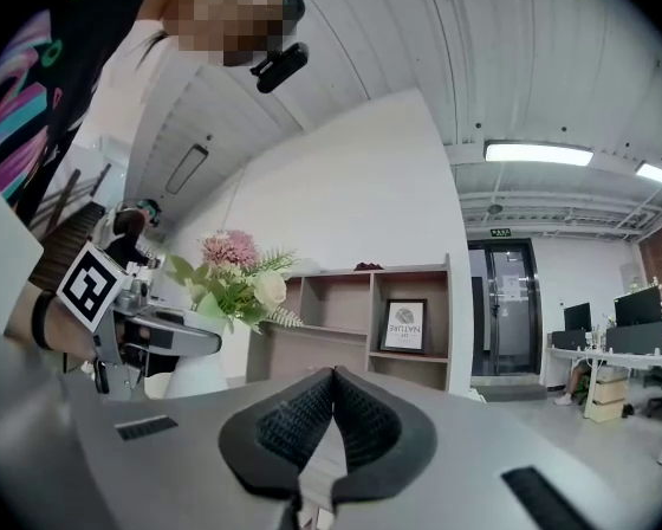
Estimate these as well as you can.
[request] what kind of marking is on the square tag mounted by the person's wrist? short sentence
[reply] It has a black and white blocky fiducial-style pattern.
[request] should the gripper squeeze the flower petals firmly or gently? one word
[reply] Gently
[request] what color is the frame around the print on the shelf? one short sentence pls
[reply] The frame is black.
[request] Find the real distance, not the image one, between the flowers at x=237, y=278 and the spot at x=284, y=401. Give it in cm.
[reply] 15.4
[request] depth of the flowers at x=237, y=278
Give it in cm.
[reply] 18.4
